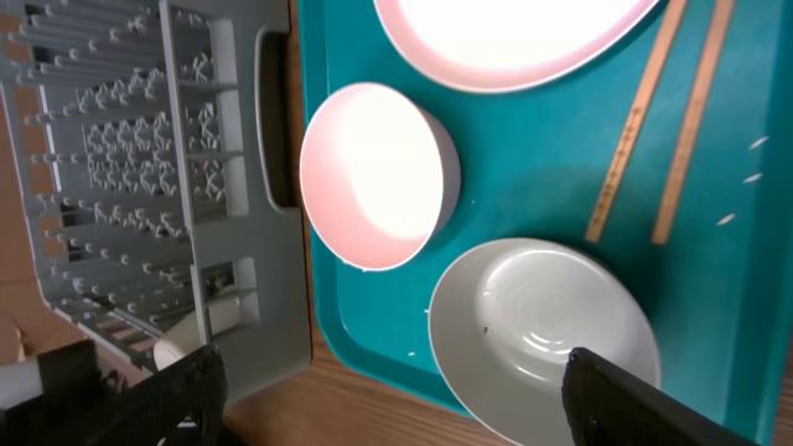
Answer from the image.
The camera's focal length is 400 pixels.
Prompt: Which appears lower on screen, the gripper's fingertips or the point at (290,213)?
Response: The gripper's fingertips

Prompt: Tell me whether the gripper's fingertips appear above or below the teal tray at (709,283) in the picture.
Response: Below

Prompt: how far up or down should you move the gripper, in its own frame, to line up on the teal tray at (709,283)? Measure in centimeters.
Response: Down: 3.9 centimeters

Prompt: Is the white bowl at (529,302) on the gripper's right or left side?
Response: Right

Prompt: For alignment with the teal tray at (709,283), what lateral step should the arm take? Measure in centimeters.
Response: Right: 15.7 centimeters

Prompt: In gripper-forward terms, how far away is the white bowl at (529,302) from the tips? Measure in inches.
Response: 5.4 inches

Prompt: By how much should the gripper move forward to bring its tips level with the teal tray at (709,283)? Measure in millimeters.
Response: 97 millimeters

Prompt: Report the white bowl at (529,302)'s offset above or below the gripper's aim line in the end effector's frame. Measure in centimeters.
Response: Down: 8.1 centimeters

